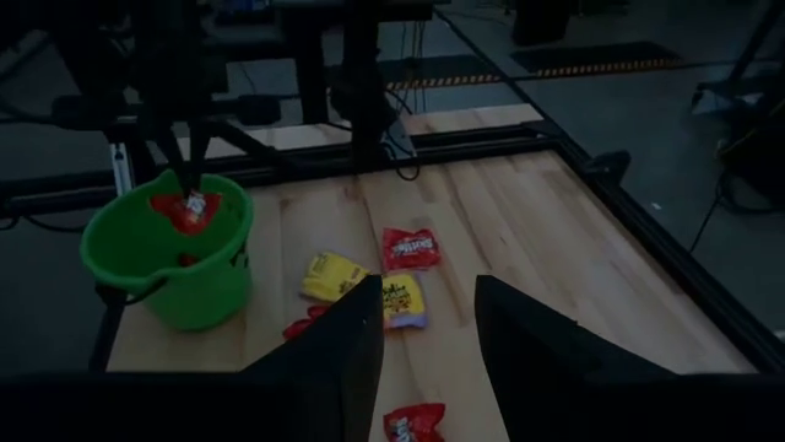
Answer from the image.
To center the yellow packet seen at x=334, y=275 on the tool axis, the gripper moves 0.092 metres to the left and 0.192 metres down.
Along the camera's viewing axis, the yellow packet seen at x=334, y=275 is 0.521 metres out.
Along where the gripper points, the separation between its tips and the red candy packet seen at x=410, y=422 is 0.197 metres.
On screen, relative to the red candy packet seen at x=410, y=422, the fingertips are higher.
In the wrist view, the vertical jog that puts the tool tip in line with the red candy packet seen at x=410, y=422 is 0.261 metres down.
